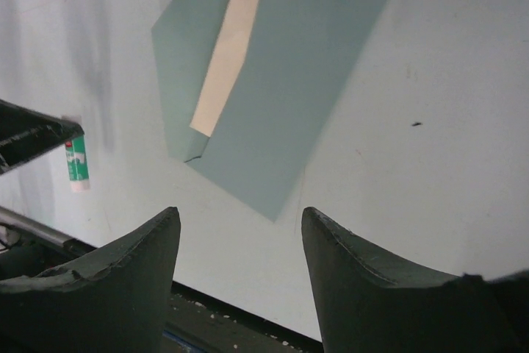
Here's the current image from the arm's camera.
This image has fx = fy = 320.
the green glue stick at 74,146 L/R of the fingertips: left
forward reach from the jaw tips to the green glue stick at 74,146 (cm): 15
